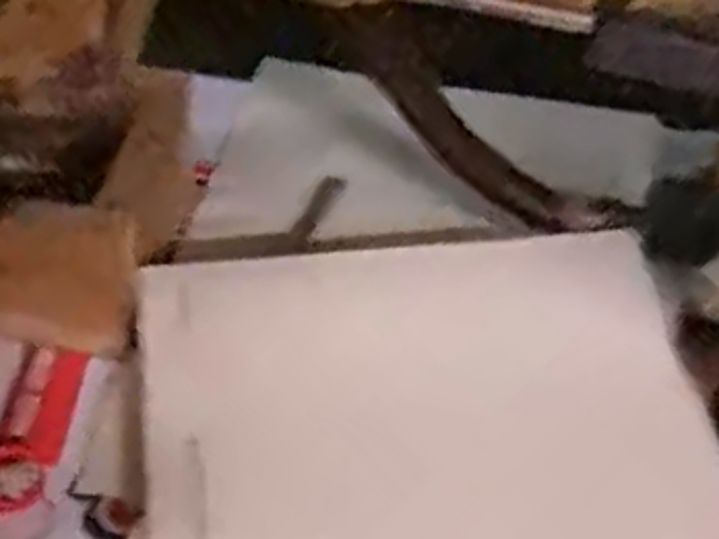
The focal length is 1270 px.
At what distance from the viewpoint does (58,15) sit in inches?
20.73

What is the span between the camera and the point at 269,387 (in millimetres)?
548

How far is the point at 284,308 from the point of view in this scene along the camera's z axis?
1.824 ft

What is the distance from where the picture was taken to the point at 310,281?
560 mm

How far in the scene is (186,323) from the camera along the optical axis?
54.4 centimetres

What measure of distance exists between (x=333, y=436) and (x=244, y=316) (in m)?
0.065

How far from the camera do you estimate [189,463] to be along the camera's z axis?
53.2 centimetres

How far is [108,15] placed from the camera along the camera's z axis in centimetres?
53.6

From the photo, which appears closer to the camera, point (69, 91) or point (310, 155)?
point (69, 91)

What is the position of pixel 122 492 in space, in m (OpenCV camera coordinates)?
(-0.099, 0.094, 0.523)

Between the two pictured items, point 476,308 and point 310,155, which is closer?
point 476,308

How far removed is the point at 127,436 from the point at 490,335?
0.535 ft

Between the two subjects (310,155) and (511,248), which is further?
(310,155)

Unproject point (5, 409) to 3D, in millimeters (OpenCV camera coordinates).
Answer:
(-155, 61, 540)

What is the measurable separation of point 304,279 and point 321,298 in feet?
0.036

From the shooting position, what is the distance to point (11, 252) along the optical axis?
56.5 centimetres

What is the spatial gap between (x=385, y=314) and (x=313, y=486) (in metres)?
0.082

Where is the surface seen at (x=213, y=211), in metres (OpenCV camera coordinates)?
(-0.075, -0.030, 0.651)

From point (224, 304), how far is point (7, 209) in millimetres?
109

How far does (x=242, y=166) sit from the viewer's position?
0.666 meters

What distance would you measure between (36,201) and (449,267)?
187 millimetres
